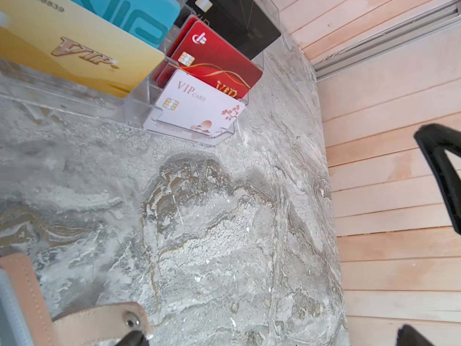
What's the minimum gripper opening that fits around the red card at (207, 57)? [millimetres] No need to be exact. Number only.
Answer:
35
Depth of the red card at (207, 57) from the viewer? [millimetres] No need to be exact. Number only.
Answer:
201
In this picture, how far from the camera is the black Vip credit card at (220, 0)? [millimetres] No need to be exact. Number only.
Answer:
190
